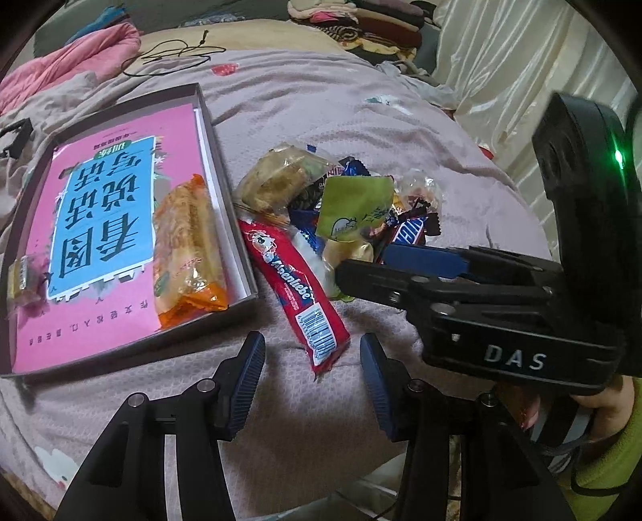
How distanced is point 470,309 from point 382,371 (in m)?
0.040

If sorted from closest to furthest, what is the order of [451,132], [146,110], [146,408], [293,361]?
1. [146,408]
2. [293,361]
3. [146,110]
4. [451,132]

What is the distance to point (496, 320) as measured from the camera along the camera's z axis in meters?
0.059

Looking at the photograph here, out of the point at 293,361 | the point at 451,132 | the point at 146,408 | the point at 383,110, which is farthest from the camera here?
the point at 451,132

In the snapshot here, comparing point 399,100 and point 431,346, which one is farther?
point 399,100

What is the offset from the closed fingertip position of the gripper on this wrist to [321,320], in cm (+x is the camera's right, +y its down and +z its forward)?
(0.3, -0.9, 0.7)

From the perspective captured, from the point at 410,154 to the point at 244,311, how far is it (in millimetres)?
262

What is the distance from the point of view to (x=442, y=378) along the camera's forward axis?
0.157 meters

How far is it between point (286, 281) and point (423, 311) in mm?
86

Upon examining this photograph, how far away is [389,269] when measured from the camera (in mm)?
109

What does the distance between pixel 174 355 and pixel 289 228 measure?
118 millimetres

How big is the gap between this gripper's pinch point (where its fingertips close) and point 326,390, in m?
0.040

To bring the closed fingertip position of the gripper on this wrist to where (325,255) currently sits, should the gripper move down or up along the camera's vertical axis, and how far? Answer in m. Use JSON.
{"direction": "up", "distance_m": 0.046}

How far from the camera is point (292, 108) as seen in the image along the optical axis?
267mm

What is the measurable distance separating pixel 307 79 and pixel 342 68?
0.165 m

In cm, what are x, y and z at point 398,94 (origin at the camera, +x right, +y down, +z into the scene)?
(16.1, -35.3, 37.2)

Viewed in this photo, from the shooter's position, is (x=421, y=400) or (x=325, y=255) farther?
(x=325, y=255)

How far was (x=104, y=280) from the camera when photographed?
5.09 inches

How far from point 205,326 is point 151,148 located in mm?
206

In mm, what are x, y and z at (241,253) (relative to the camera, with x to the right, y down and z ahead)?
(-42, -12, 136)

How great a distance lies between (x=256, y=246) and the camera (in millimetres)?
152

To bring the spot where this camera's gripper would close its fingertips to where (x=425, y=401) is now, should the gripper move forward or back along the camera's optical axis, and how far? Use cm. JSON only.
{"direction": "back", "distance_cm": 6.4}

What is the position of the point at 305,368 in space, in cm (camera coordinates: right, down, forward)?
(-0.7, 5.8, 14.4)

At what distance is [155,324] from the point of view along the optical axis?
0.422ft

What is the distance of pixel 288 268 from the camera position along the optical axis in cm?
14.7

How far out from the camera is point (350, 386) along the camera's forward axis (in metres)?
0.147

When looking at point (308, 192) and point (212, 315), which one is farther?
point (308, 192)
